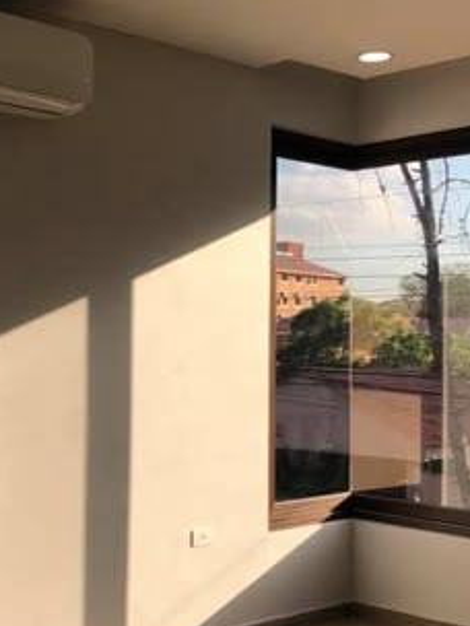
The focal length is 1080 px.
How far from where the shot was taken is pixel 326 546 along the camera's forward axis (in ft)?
17.1

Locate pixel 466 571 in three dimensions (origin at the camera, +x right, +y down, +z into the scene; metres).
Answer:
(1.05, 1.17, 4.85)

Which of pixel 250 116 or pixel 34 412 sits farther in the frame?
pixel 250 116

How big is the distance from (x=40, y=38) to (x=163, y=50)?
0.87 meters

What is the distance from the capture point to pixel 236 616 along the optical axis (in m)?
4.77

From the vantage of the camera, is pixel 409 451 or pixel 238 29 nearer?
pixel 238 29

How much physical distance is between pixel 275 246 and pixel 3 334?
157cm

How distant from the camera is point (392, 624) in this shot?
5094mm

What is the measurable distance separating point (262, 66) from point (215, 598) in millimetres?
2395

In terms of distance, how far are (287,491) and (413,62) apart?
2053mm

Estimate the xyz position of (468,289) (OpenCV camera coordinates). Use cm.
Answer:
(108, -11, 503)

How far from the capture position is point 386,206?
532 centimetres

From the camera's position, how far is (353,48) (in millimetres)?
4608

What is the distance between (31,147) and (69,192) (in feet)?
0.75

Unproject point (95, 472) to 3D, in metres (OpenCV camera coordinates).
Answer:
(-0.55, 0.64, 4.23)

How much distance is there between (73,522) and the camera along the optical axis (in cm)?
415

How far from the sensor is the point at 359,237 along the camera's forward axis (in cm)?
534

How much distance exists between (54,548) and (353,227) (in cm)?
223

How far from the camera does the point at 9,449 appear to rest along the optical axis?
156 inches

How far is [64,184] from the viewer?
164 inches
